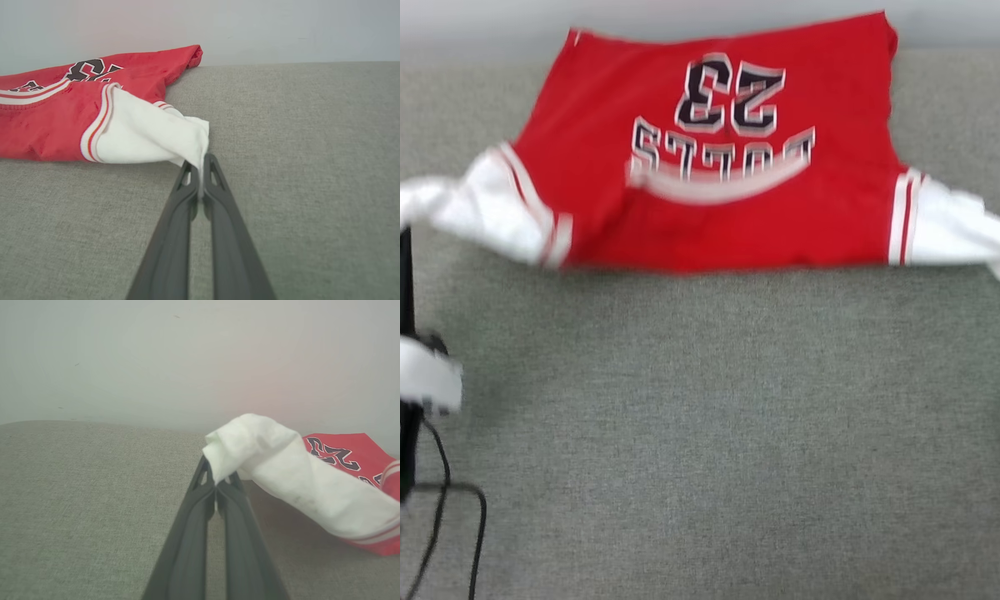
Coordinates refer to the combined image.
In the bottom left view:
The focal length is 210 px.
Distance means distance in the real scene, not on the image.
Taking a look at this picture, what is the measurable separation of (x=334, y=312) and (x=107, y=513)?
511 millimetres

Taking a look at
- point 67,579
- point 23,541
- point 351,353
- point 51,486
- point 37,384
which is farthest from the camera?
point 37,384

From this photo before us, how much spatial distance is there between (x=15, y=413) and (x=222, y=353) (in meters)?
0.52

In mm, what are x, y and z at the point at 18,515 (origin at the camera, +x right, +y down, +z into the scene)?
(-168, 61, 200)

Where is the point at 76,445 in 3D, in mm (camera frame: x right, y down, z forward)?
(-172, -6, 299)

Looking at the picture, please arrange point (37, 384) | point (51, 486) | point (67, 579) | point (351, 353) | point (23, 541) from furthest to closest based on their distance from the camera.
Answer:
point (37, 384) → point (351, 353) → point (51, 486) → point (23, 541) → point (67, 579)

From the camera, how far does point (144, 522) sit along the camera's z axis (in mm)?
202

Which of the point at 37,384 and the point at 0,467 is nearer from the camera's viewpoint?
the point at 0,467

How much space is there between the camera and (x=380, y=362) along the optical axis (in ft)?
1.32

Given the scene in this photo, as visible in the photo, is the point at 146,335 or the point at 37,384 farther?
the point at 37,384

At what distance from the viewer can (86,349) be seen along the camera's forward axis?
43.0 cm

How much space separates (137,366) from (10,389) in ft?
1.02

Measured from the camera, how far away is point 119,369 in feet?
1.48

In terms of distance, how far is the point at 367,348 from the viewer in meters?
0.39

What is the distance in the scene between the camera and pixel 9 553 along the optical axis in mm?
171

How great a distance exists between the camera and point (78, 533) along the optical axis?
18.9cm

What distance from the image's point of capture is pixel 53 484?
0.23m

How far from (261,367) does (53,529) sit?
17.09 inches

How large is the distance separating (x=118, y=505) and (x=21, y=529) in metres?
0.08

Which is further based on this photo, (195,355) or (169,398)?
(169,398)

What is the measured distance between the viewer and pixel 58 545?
0.18 metres

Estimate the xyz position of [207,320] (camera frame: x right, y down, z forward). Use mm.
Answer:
(14, -252, 386)

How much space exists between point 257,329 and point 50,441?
407 mm
